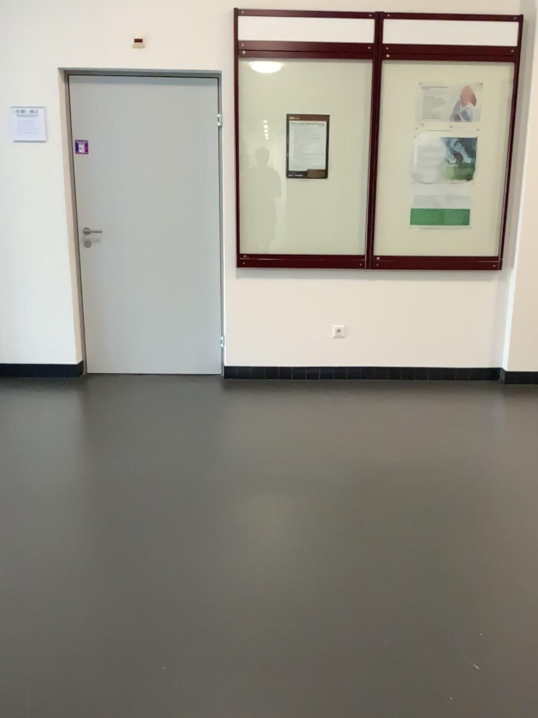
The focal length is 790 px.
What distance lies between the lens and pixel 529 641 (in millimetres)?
2442

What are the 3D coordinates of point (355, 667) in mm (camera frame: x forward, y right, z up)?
(2312, 258, -918)

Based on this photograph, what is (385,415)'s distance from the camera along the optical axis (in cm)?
482

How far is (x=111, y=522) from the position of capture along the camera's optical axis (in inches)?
130

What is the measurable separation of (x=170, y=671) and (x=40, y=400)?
298 cm

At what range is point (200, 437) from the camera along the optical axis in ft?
14.3

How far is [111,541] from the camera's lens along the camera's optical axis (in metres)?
3.12

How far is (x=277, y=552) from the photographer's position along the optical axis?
3.05 meters

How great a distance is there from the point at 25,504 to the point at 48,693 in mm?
1371

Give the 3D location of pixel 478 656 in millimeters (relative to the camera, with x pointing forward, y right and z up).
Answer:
(2366, 640, -910)

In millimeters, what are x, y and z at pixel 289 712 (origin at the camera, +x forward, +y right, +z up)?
(2117, 55, -961)

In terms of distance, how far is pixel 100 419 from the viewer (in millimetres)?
4653

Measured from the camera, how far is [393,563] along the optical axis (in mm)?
2953

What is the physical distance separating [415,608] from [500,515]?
0.91 m

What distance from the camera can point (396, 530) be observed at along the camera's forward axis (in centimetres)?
324
